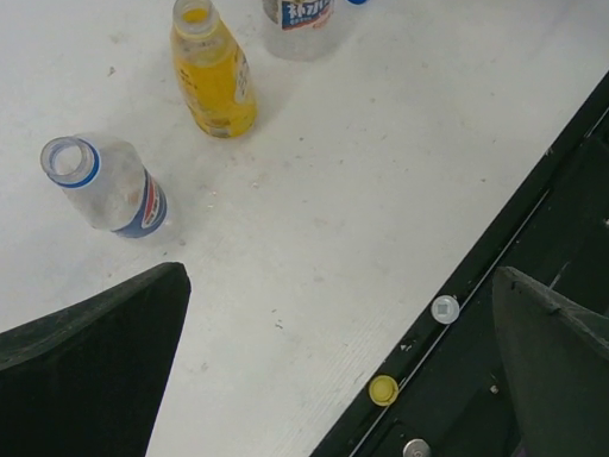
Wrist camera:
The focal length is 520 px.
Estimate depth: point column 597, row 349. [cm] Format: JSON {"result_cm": 8.3}
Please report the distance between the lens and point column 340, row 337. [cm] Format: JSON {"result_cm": 54.2}
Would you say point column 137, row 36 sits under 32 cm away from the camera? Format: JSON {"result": false}
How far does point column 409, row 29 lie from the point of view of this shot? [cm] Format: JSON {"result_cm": 59.5}
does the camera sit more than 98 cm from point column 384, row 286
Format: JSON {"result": false}
